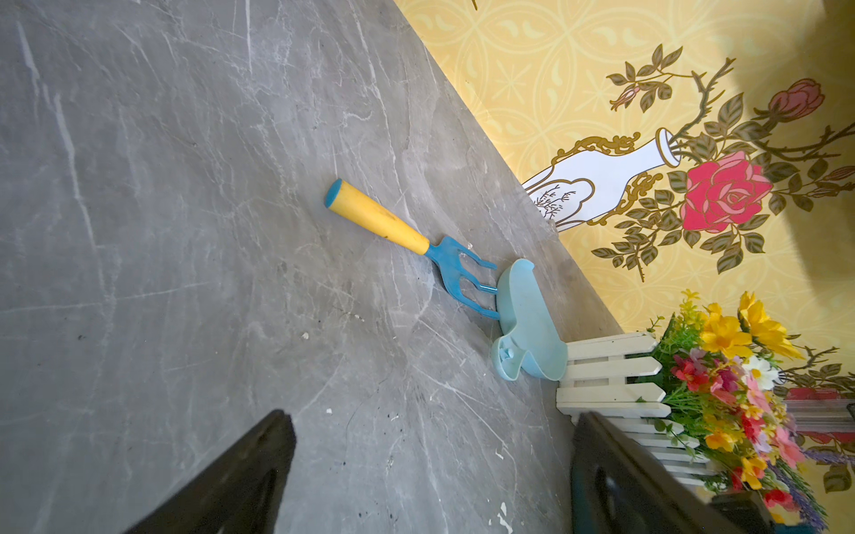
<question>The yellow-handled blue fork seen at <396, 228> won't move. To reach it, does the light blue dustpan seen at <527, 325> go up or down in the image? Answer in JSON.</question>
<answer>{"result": "up"}</answer>
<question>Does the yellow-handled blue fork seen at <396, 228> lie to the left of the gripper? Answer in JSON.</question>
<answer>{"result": true}</answer>
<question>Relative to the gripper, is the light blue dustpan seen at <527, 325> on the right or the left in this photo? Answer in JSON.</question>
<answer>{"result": "right"}</answer>
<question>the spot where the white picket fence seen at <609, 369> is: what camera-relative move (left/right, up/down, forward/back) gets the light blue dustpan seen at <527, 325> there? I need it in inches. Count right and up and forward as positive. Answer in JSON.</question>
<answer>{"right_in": 3.6, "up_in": -1.8, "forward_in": -1.2}</answer>
